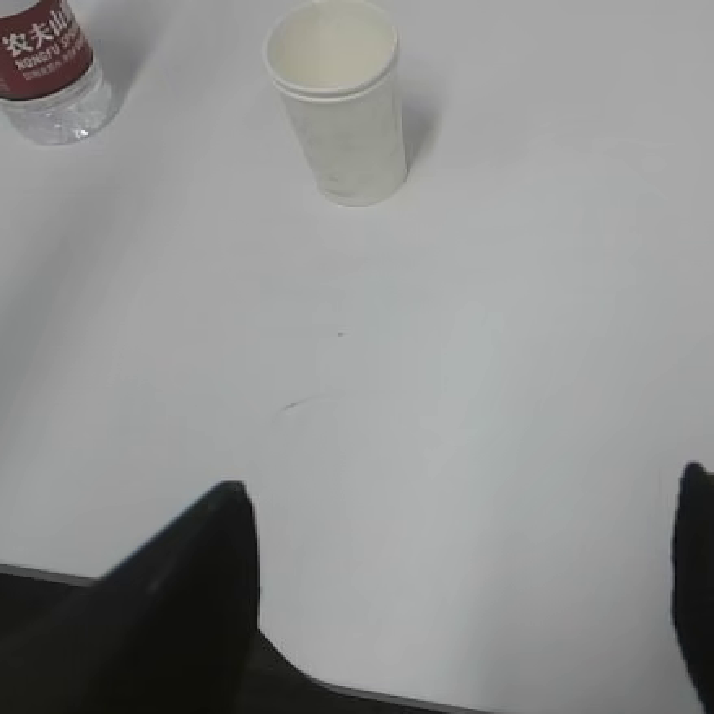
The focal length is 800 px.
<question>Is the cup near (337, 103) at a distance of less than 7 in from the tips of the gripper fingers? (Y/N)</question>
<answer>N</answer>
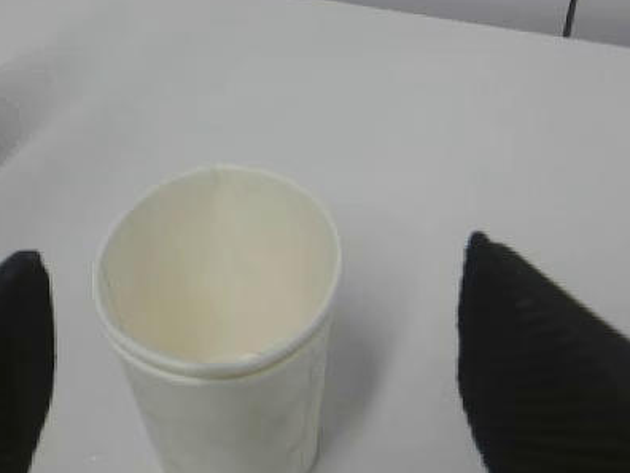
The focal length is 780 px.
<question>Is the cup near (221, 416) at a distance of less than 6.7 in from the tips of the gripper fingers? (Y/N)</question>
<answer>Y</answer>
